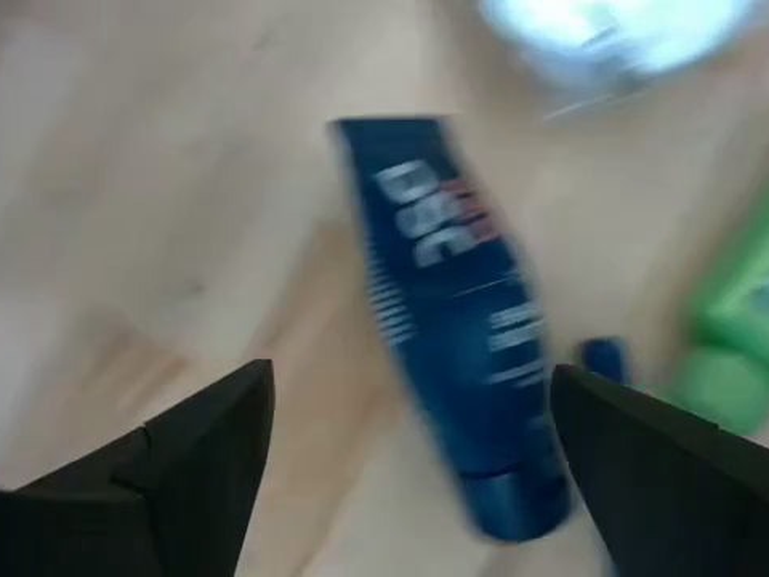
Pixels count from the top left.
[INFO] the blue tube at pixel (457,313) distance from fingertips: 18mm.
